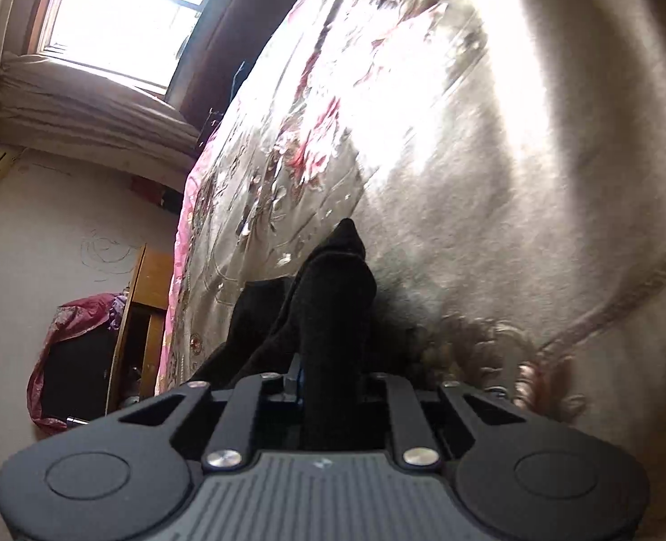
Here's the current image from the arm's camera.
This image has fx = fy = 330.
the spot at pixel x=131, y=315 depth value	130.0 cm
depth at the spot at pixel x=481, y=307	11.4 cm
straight-line distance the spot at pixel x=312, y=108 to the spot at pixel x=60, y=369	173.9 cm
